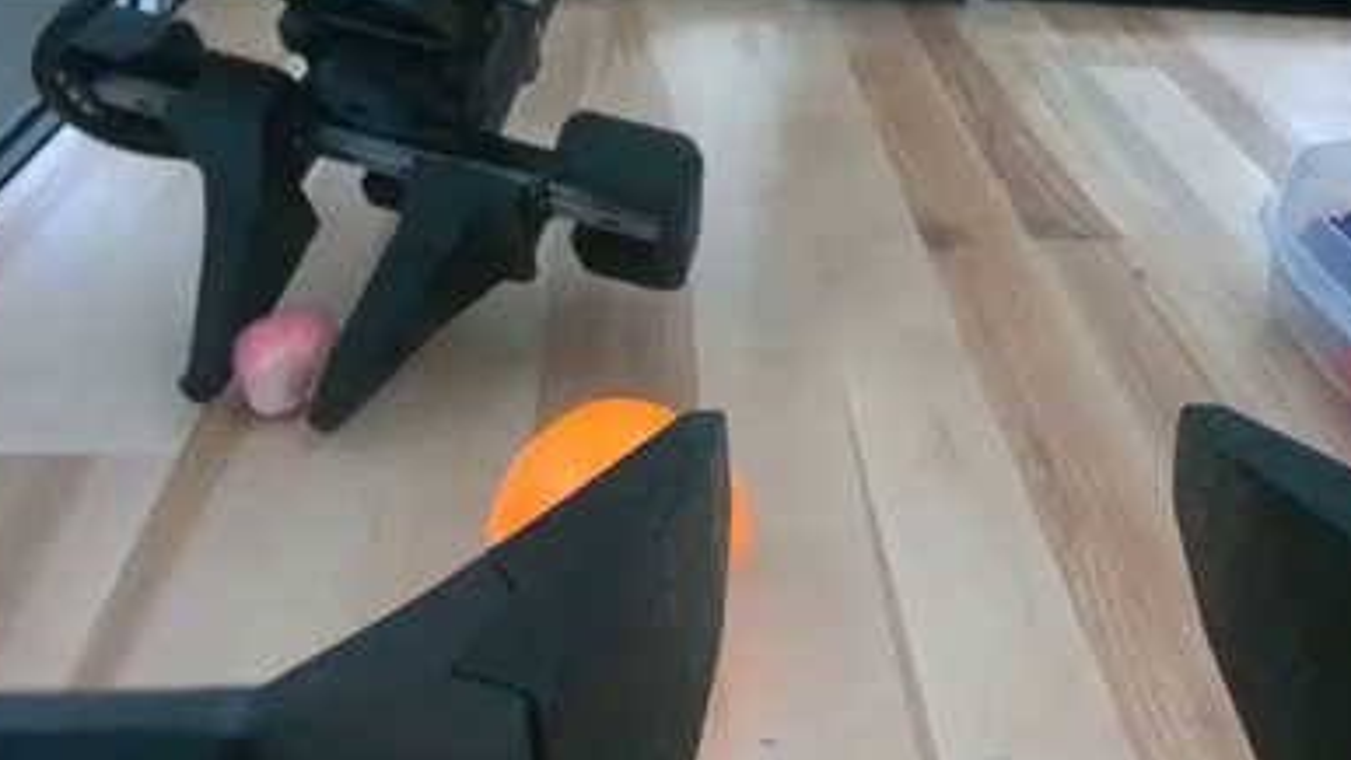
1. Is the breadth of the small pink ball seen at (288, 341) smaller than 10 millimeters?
no
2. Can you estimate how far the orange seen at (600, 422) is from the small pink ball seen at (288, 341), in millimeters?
105 millimeters
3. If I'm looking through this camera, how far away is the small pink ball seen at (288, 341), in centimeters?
29.1 centimeters
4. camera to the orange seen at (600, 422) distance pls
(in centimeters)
24.1 centimeters
